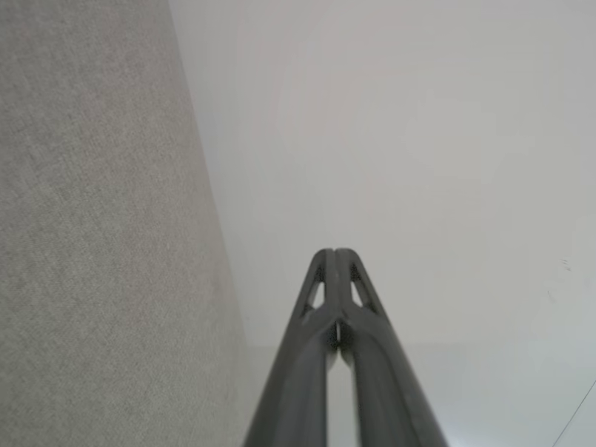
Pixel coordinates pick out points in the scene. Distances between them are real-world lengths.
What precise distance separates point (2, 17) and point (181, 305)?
0.241 m

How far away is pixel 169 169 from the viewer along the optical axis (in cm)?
32.8

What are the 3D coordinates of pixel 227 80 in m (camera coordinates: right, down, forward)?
(-0.102, -0.209, 0.534)

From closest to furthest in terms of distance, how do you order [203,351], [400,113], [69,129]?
[69,129] < [203,351] < [400,113]

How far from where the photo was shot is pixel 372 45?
0.476 metres

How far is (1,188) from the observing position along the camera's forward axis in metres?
0.173

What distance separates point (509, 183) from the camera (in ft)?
1.807

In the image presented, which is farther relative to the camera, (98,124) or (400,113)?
(400,113)

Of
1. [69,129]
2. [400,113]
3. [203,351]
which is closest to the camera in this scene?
[69,129]

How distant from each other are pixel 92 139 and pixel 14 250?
0.266 feet

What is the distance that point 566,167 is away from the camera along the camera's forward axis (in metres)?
0.519

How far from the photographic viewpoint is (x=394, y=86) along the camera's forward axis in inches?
19.69

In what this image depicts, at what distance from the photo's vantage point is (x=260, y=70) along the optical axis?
0.517 meters

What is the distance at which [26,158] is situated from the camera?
0.185m

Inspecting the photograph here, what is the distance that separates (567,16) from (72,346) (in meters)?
0.600

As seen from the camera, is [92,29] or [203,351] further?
[203,351]

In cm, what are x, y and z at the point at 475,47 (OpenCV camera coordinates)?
(23.7, -23.6, 45.4)

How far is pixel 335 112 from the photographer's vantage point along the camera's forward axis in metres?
0.533

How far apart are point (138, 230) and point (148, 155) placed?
6.0 cm

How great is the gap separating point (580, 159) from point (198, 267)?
562 mm

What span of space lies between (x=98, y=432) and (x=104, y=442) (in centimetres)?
1.1

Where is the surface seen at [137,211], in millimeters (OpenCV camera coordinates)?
(-115, -10, 276)

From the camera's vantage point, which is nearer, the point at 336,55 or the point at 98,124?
the point at 98,124
